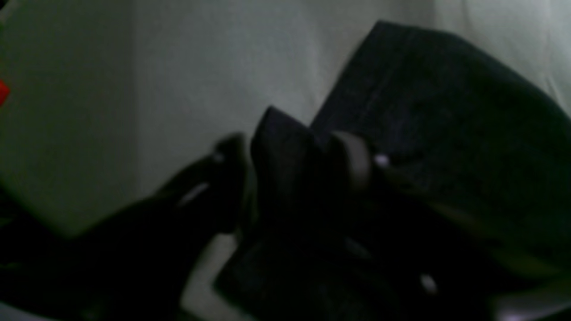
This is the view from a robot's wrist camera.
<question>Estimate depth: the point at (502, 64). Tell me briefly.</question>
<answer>15.1 cm or so.</answer>
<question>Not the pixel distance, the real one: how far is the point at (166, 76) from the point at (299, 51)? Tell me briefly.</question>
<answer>That's roughly 8.5 cm.</answer>
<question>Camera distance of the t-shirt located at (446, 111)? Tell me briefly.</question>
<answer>Around 13.9 cm.</answer>
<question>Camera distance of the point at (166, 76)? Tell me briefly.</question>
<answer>That's 14.8 cm.</answer>
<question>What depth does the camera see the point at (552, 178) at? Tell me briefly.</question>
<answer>Somewhere near 13.4 cm.</answer>
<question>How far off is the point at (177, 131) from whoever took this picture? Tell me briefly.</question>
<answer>It's about 14.2 cm away.</answer>
